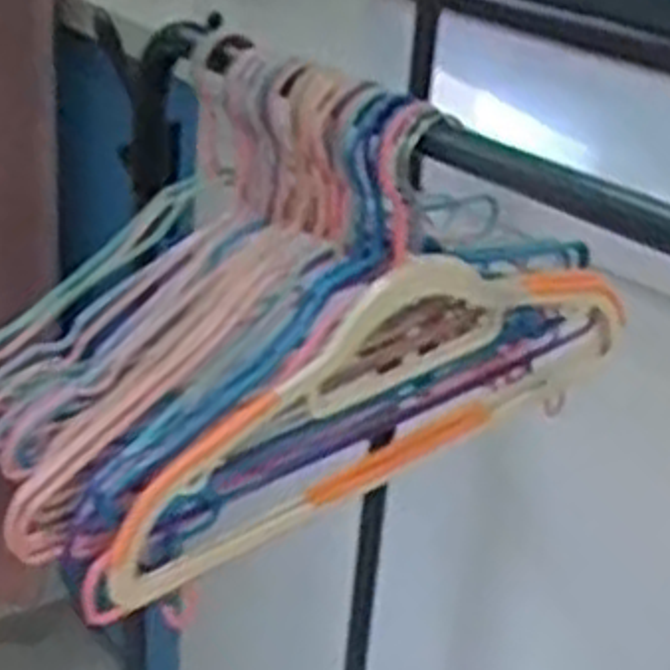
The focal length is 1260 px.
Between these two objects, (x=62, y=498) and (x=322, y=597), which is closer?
(x=62, y=498)

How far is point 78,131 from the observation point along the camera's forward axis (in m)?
1.80

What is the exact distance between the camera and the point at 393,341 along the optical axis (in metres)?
0.71

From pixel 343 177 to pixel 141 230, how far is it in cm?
16.1

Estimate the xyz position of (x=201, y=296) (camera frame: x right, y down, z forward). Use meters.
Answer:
(-0.080, -0.023, 0.747)

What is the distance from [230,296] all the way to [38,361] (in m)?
0.13

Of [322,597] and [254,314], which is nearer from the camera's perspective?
[254,314]

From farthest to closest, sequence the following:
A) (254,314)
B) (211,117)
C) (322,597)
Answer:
1. (322,597)
2. (211,117)
3. (254,314)

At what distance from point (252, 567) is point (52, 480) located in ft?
2.51

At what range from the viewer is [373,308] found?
0.68 meters

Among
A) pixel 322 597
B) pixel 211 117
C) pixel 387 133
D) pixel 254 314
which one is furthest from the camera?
pixel 322 597

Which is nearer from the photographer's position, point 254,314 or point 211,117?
point 254,314

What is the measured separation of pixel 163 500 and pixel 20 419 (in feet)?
0.46

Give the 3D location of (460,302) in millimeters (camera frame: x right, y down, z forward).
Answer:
(72, -19, 726)

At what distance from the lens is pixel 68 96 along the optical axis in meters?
1.75

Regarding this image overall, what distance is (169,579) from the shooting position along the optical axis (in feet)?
2.14

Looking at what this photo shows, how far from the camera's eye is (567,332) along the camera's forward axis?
87.1cm

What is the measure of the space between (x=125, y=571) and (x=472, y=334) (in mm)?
265

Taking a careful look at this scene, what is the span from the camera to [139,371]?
28.81 inches

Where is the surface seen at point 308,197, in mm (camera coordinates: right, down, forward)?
(-16, -81, 738)

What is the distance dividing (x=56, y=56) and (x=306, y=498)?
1.11 meters

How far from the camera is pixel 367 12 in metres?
1.84

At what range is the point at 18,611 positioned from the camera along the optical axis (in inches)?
81.92
